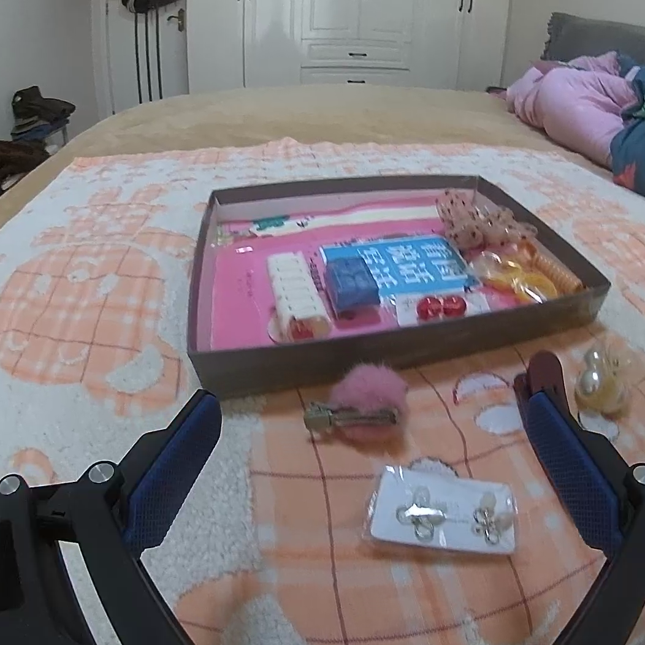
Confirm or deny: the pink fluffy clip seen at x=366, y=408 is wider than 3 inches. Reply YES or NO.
NO
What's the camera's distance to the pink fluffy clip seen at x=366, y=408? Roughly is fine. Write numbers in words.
seven inches
